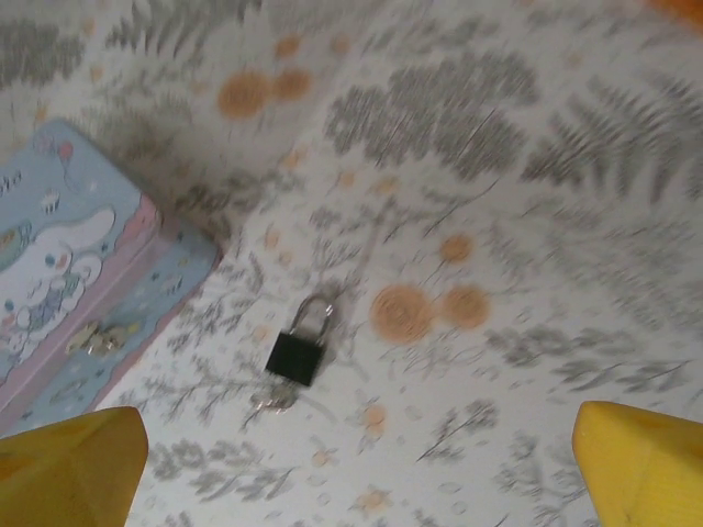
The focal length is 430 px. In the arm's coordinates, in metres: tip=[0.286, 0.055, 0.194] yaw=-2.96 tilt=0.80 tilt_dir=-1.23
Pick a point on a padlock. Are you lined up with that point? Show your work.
Padlock: pixel (297, 356)
Where the gripper would land, going straight down: (406, 415)
Error right in the image ≈ -0.066 m
Error up in the image ≈ 0.037 m
Image right, in the arm's axes = (cos(yaw), sin(yaw)) = (cos(-2.96), sin(-2.96)) = (-0.984, -0.181)
Image up, in the arm's axes = (-sin(yaw), cos(yaw)) = (0.181, -0.984)
Move = error right * image right + error up * image up = -0.066 * (-0.984, -0.181) + 0.037 * (0.181, -0.984) = (0.072, -0.024) m
New position = tip + move = (0.286, 0.055) + (0.072, -0.024) = (0.358, 0.031) m
Length of the move = sqrt(0.072^2 + (-0.024)^2) = 0.076 m
Lined up (within 0.02 m)? 0.076 >= 0.02, so no
